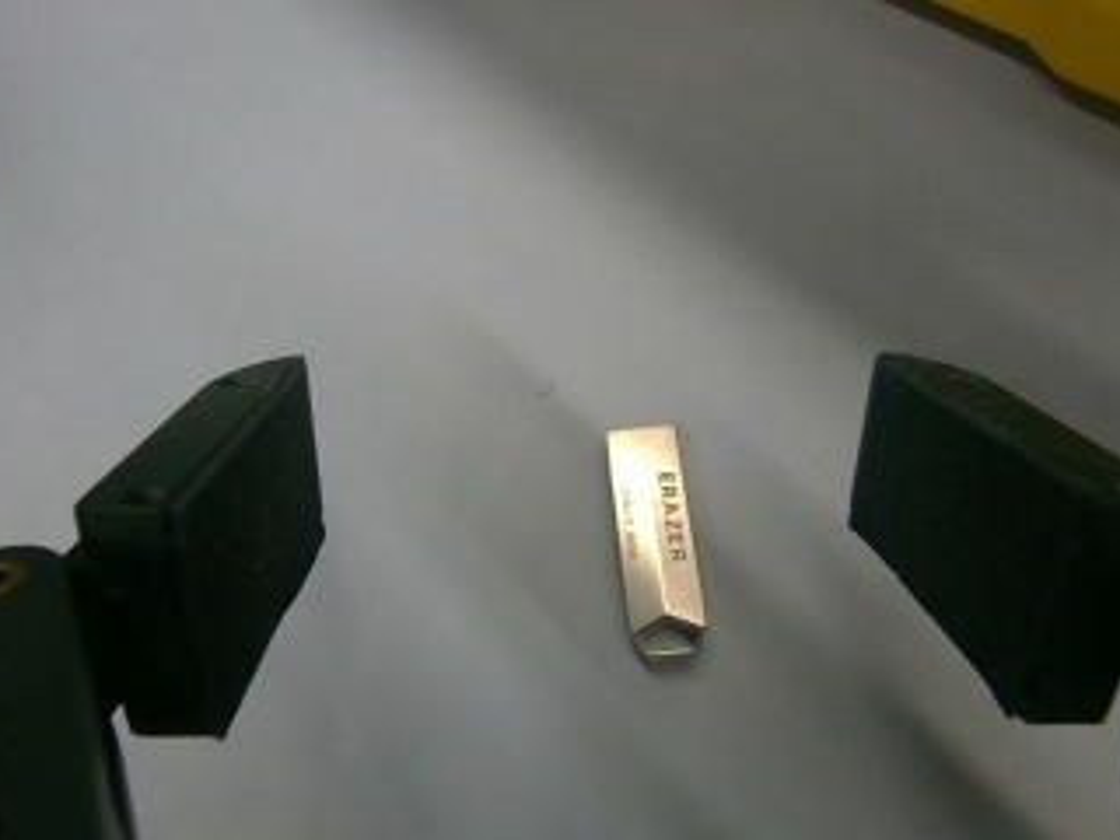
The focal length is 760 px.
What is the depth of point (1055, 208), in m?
0.139
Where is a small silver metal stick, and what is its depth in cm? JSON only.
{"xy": [656, 540], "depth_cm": 12.2}
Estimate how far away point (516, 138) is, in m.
0.167
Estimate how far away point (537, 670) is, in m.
0.118
